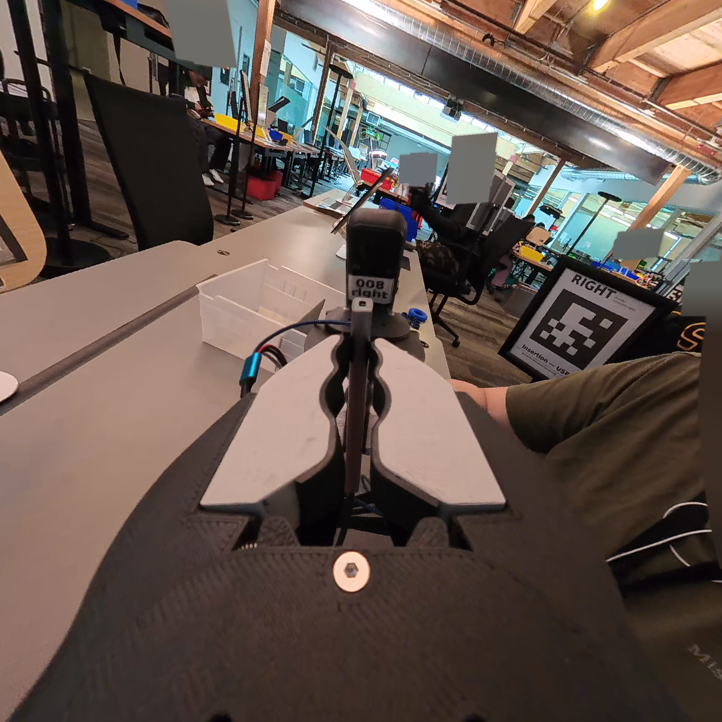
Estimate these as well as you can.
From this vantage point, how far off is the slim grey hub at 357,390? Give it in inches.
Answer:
5.5
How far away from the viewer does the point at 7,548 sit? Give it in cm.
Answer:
23.6
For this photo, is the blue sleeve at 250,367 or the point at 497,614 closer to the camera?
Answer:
point at 497,614
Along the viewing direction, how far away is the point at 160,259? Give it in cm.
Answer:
67.8
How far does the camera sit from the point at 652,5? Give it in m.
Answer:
3.408
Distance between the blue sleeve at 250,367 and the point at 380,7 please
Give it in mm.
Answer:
6451
